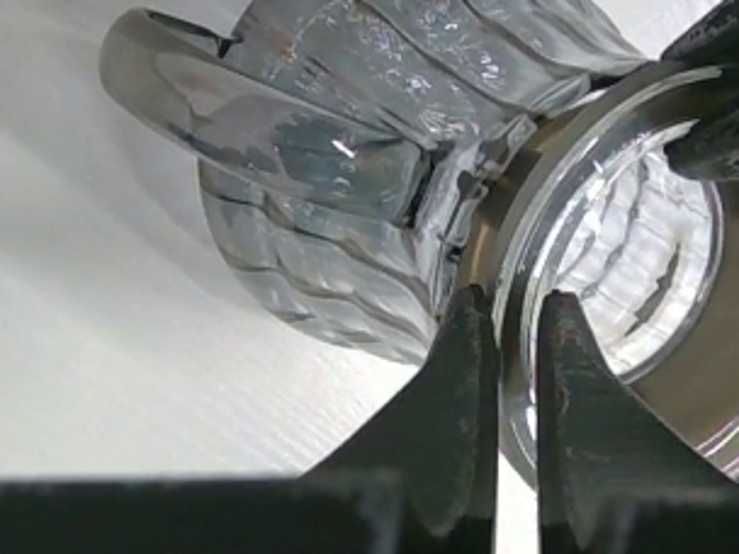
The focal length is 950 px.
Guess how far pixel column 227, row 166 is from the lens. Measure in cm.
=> approximately 15.6 cm
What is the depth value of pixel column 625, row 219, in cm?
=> approximately 16.7 cm
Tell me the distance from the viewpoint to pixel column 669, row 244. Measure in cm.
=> approximately 16.9 cm
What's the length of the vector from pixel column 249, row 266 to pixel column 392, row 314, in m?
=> approximately 0.049 m
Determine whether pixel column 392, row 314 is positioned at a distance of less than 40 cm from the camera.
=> yes
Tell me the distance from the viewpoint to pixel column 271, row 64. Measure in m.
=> approximately 0.200 m
